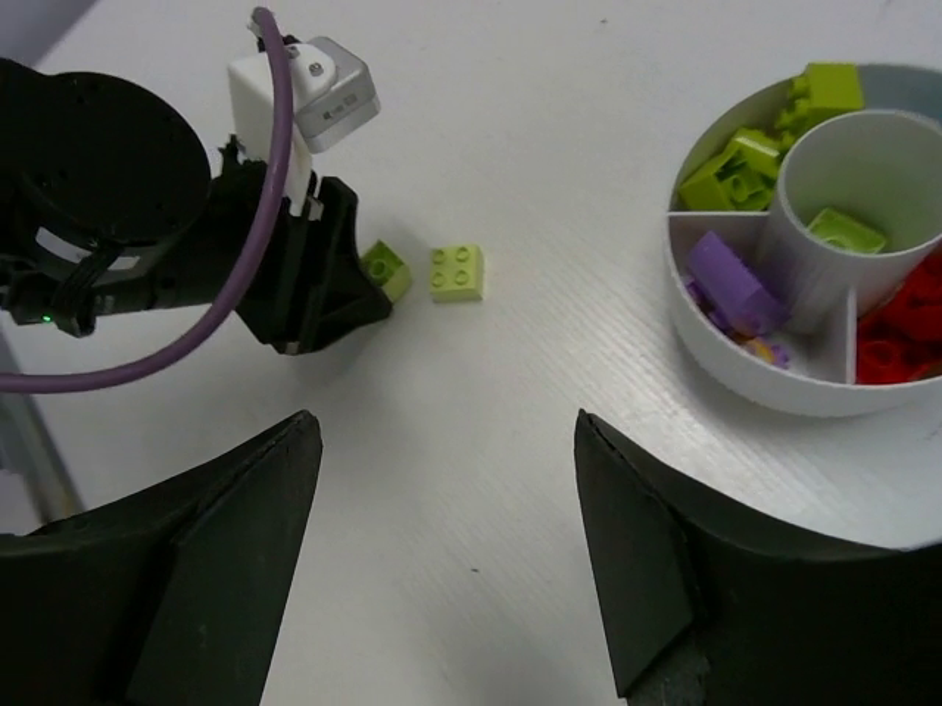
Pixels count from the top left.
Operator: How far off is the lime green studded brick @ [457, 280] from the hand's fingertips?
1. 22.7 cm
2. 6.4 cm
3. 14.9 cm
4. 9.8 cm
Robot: 1
